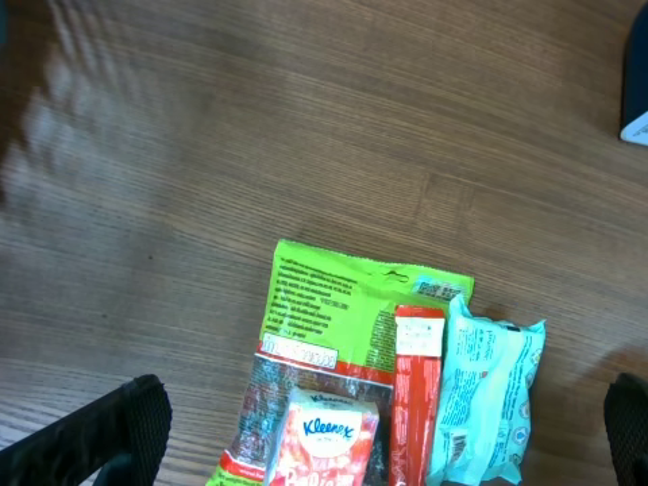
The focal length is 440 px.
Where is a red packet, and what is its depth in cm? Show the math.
Position in the image: (420, 321)
Opposite edges: (395, 395), (438, 397)
Apparent span = sqrt((438 - 395)^2 + (397 - 395)^2) = 43 px
Real span ≈ 2.8 cm
Distance = focal length * real span / apparent span = 440 * 2.8 / 43 = 28.7 cm
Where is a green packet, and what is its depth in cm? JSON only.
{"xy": [336, 290], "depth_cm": 28.6}
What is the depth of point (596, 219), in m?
0.36
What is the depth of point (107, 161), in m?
0.28
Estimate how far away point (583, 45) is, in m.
0.37
